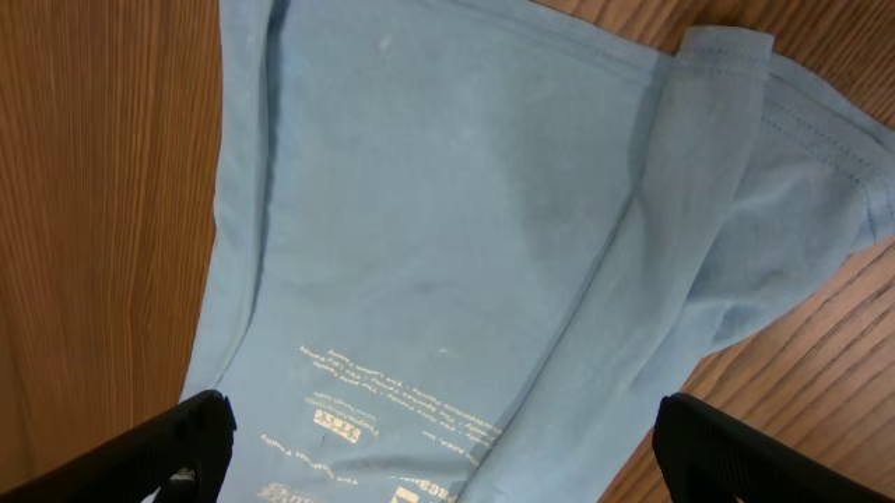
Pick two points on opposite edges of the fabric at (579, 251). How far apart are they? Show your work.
True size ≈ 37.0 cm
Endpoints: (214, 251), (850, 251)
Size in pixels = 850 − 214 = 636 px
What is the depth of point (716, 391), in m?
0.252
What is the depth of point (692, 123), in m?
0.202
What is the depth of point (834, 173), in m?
0.193
